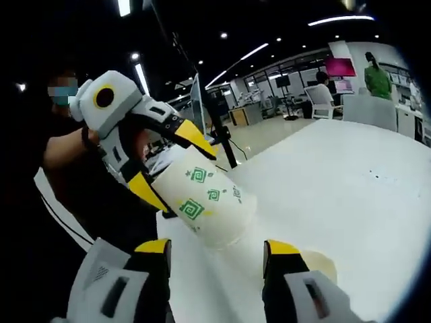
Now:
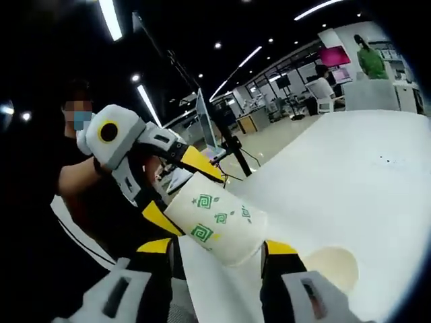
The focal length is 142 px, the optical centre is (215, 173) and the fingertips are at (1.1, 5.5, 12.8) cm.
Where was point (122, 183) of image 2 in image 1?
[109, 152]
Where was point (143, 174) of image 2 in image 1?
[132, 146]
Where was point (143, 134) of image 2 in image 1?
[138, 105]
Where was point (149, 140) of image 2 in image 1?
[145, 112]
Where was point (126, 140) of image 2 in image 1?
[121, 108]
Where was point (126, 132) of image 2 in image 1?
[122, 100]
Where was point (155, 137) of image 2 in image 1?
[151, 109]
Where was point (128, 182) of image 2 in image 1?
[116, 151]
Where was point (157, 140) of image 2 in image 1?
[152, 112]
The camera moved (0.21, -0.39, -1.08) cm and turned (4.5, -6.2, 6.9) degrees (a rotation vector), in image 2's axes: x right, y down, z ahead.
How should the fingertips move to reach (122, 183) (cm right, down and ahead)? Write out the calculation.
Same point in image 1: (109, 152)
Lens distortion: too large to triangulate
Depth ≈ 14.8 cm
Right of the camera ≈ -11.6 cm
Down from the camera ≈ 1.3 cm
From the fingertips = (right, down, depth) - fingertips = (-11.6, 1.3, 14.8) - (1.1, 5.5, 12.8) = (-12.7, -4.2, 2.0) cm
Is that point where the fingertips would close? no
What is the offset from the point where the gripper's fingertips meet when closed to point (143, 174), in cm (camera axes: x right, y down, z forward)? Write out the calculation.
Same point in image 1: (132, 146)
Lens distortion: too large to triangulate
Depth ≈ 17.9 cm
Right of the camera ≈ -10.0 cm
Down from the camera ≈ 0.2 cm
From the fingertips = (right, down, depth) - fingertips = (-10.0, 0.2, 17.9) - (1.1, 5.5, 12.8) = (-11.1, -5.3, 5.1) cm
Is that point where the fingertips would close? no
